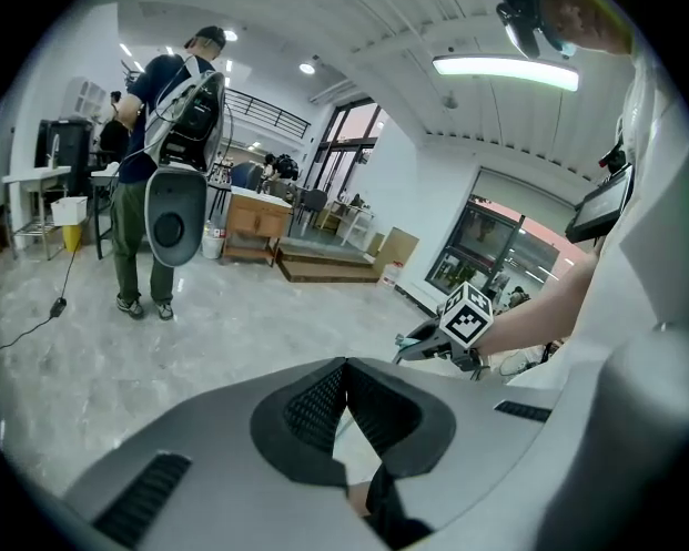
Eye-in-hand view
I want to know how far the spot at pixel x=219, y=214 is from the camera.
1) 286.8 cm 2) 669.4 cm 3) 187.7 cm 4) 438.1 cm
3
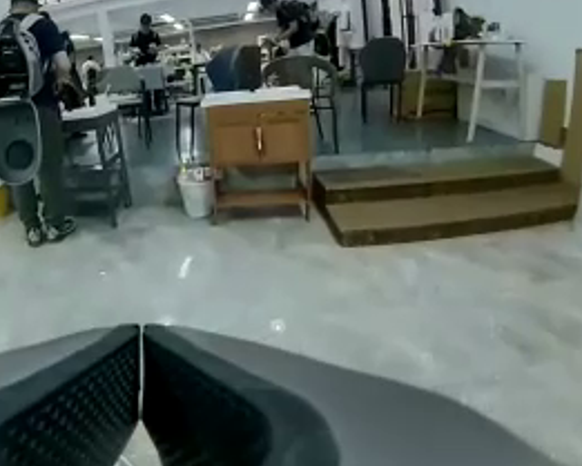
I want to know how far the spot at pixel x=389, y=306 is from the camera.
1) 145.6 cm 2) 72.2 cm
1
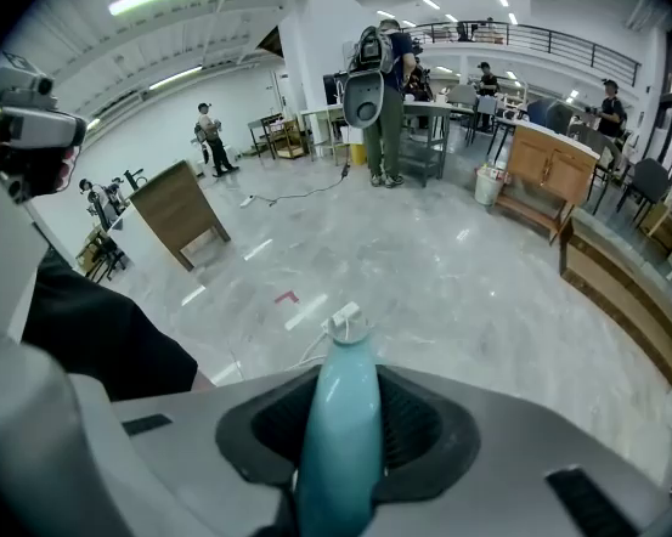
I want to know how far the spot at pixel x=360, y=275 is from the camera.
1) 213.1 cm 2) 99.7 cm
2
